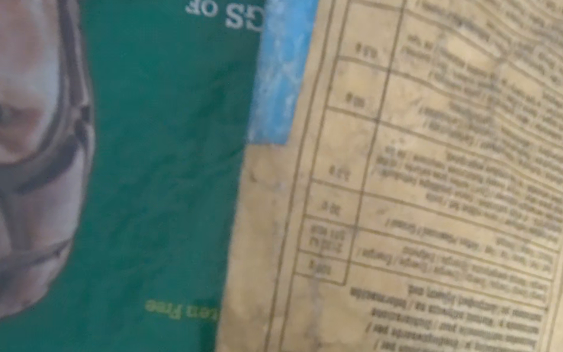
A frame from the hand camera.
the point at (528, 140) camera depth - 0.092 meters
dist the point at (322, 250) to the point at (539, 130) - 0.061 meters
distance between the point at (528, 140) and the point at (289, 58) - 0.059 meters
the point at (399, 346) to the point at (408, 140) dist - 0.042 meters
